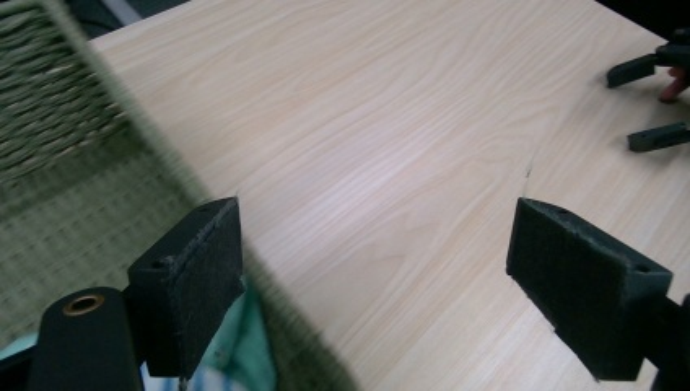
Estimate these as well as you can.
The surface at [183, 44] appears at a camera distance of 36 centimetres.
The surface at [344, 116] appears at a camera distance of 33 centimetres.
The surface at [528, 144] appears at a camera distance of 33 centimetres.
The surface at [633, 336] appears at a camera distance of 7 centimetres.
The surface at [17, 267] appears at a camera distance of 24 centimetres.
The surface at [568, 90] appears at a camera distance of 37 centimetres.
